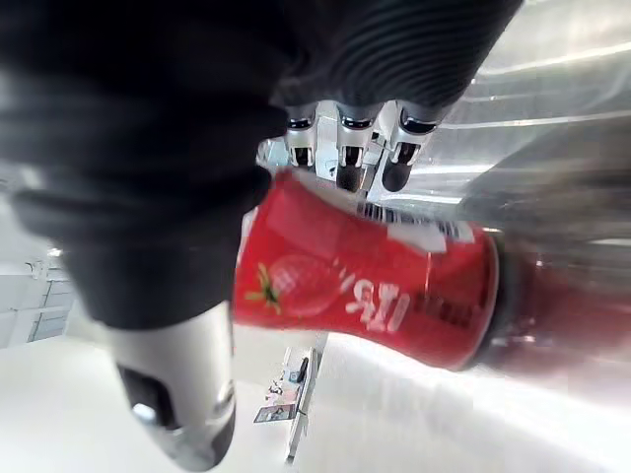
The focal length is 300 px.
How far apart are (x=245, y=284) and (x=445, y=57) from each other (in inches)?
3.34

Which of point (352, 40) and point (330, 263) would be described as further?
point (330, 263)

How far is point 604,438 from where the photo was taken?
15.8cm

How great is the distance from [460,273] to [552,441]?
154 mm

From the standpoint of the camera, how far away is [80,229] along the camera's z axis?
50 mm

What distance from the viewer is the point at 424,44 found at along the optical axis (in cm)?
6.7

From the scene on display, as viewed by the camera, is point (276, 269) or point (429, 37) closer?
point (429, 37)

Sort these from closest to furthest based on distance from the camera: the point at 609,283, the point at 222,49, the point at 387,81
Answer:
the point at 222,49
the point at 387,81
the point at 609,283

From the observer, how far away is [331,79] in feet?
0.257

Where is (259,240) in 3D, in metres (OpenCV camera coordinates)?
(-0.016, -0.002, 0.099)

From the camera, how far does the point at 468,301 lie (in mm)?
113

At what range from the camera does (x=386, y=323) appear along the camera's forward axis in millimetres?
108

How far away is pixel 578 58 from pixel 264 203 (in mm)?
252

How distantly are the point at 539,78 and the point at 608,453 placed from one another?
0.809ft

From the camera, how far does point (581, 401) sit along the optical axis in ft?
0.560

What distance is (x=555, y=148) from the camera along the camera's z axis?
214 millimetres

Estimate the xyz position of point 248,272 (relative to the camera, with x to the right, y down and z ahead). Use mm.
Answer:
(-20, 8, 101)

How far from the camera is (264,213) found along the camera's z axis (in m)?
0.100

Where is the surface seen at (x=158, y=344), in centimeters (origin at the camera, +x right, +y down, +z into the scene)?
(-3.2, 2.1, 6.4)

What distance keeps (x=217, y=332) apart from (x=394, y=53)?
77 mm

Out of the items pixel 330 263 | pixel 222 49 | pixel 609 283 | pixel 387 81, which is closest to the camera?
pixel 222 49

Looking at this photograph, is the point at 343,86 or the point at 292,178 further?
the point at 292,178
